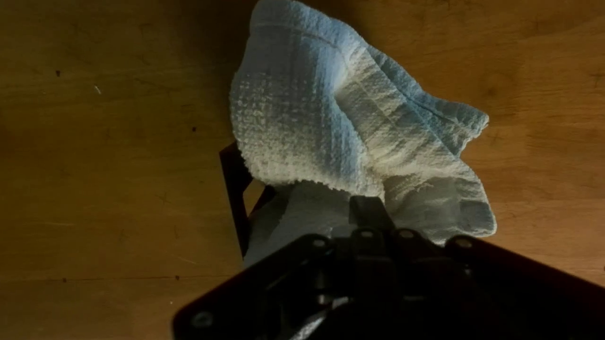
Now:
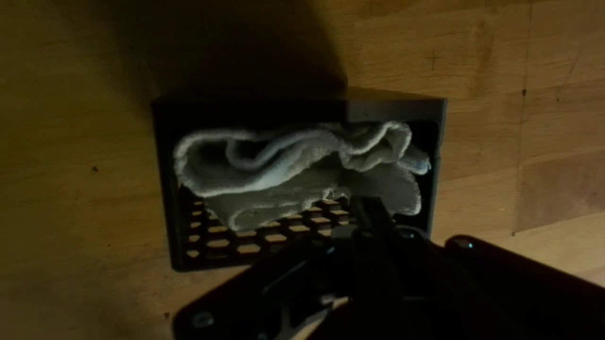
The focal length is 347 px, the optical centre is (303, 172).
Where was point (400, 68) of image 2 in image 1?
[559, 83]
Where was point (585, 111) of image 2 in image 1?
out of view
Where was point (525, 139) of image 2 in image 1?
out of view
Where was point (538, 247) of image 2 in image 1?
out of view
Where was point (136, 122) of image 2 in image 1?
hidden
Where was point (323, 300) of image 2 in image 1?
on the gripper
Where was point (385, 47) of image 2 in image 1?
[546, 63]
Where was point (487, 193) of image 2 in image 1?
out of view
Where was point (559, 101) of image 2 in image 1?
out of view
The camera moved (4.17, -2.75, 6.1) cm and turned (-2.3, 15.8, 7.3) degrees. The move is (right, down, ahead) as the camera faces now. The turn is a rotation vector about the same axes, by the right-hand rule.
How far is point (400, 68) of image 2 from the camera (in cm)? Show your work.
In image 1: (559, 83)
Lens distortion: small
With the camera's turn undone = (559, 83) rotated by (2.3, -15.8, -7.3) degrees = (424, 59)
Parallax in x = 424 - 400 = 24 px
Pixels from centre = 424 - 303 = 121 px
Depth = (focal length · move right - pixels from centre · move ahead) / parallax = (347 · 4.17 - 121 · 6.1) / 24 = (1446.99 - 738.1) / 24 = 708.89 / 24 = 29.5 cm
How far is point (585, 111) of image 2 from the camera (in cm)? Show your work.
In image 1: out of view, so can't triangulate
Depth by eye ≈ 35.4 cm
